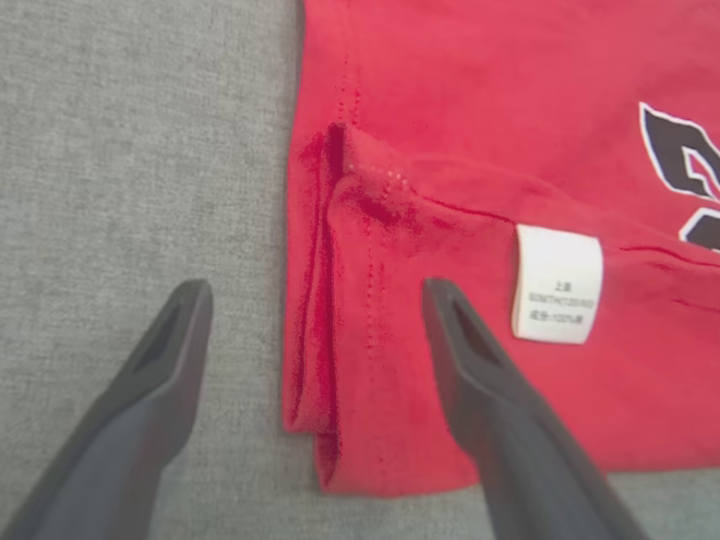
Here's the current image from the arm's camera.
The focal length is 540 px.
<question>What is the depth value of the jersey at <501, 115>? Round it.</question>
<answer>Looks like 7 inches.</answer>
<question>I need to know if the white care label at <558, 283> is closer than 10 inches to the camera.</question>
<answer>Yes</answer>
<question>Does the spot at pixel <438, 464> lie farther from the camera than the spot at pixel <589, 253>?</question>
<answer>No</answer>
